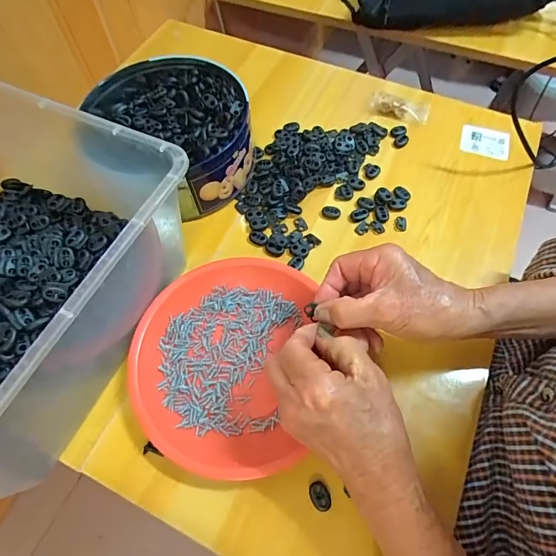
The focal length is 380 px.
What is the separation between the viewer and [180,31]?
602 millimetres

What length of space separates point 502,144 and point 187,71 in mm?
410

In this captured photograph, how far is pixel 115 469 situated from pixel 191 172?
28.1 centimetres

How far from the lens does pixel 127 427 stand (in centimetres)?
34.0

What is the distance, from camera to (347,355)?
27.7 cm

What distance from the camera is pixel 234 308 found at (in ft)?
1.26

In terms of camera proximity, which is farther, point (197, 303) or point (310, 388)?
point (197, 303)

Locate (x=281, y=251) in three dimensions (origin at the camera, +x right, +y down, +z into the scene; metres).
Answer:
(0.004, -0.029, 0.414)

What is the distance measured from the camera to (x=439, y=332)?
28.1 centimetres

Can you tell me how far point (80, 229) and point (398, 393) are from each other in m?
0.36

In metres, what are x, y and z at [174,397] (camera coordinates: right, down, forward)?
(-0.093, 0.108, 0.341)

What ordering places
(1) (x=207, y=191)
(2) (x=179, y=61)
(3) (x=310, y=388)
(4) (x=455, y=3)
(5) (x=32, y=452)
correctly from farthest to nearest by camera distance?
(4) (x=455, y=3) → (2) (x=179, y=61) → (1) (x=207, y=191) → (5) (x=32, y=452) → (3) (x=310, y=388)

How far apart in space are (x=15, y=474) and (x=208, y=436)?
15.5 cm

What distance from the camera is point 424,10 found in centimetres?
58.4

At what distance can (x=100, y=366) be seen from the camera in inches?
13.39

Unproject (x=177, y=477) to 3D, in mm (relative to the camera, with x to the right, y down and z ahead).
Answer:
(-85, 169, 320)

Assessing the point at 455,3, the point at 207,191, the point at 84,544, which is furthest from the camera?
the point at 84,544

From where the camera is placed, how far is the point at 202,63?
46.0 centimetres

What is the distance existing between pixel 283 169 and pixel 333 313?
0.23 meters

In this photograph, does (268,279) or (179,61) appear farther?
(179,61)

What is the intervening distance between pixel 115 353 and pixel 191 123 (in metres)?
0.27

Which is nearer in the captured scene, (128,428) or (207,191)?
(128,428)

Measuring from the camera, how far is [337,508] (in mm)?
309
